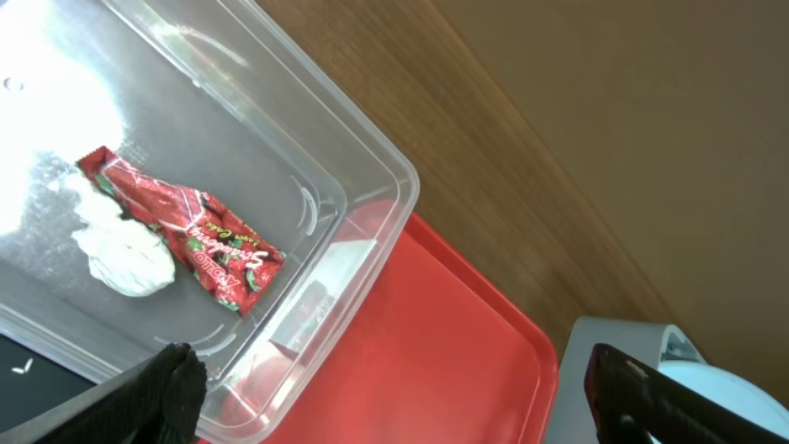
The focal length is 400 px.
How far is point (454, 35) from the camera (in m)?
0.46
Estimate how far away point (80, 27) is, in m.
0.26
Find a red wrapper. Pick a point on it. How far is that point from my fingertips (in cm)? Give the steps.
Where the fingertips would meet: at (391, 365), depth ~ 9.5 cm
Red wrapper: at (231, 259), depth ~ 27.3 cm
Ahead = object depth - fingertip depth = 27.3 - 9.5 = 17.8 cm
Right of the fingertips ~ -11.1 cm
Down from the fingertips ~ -0.9 cm
Straight-line distance = sqrt(ahead**2 + right**2 + down**2) = sqrt(17.8**2 + (-11.1)**2 + (-0.9)**2) = 21.0 cm
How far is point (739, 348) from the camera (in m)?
0.64
